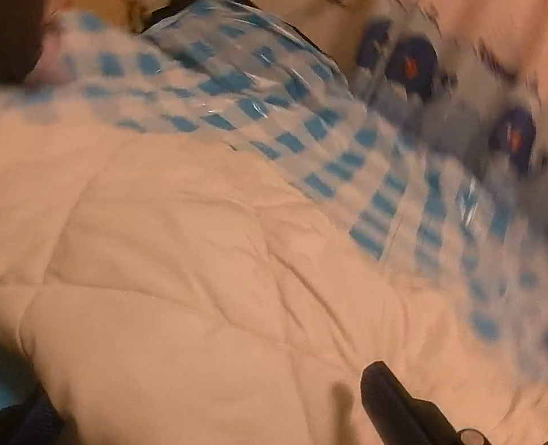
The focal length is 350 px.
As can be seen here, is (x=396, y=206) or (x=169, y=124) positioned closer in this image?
(x=169, y=124)

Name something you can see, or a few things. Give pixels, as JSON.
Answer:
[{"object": "dark pillow", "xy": [0, 4]}]

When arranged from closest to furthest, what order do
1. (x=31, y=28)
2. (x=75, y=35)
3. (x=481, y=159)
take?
(x=31, y=28), (x=75, y=35), (x=481, y=159)

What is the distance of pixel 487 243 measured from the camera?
2.267ft

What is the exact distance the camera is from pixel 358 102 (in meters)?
0.872

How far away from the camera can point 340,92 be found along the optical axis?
0.879m

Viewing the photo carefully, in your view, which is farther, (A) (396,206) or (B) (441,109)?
(B) (441,109)

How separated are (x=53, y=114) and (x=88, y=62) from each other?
8.60 inches

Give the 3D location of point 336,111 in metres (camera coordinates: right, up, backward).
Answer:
(0.164, 0.283, -0.851)

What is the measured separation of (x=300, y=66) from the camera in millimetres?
819

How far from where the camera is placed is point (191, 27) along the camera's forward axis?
73.1cm

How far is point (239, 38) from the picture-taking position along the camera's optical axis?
2.522ft

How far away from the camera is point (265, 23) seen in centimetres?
82.5

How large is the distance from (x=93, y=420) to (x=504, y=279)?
2.534ft

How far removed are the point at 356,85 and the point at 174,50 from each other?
2.035 feet

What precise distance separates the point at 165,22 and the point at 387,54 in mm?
712

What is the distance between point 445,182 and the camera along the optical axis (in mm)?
772

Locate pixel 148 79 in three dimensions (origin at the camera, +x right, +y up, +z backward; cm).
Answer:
(-24.4, 30.5, -64.8)
